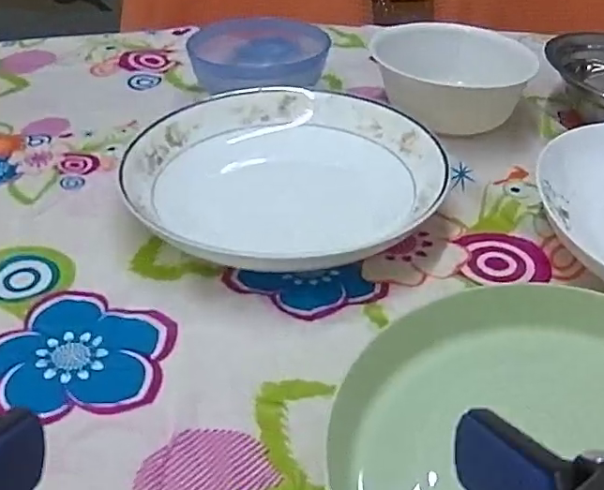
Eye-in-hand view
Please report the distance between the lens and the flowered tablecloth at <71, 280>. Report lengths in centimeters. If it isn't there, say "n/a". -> 33.7 cm
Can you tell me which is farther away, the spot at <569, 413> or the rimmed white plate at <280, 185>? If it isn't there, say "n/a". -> the rimmed white plate at <280, 185>
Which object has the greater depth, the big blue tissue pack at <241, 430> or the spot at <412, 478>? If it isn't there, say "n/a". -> n/a
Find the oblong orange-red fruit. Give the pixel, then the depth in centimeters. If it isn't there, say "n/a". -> n/a
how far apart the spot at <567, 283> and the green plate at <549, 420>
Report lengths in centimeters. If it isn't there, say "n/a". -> 9.1 cm
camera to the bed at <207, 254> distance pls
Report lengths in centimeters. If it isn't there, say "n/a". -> n/a
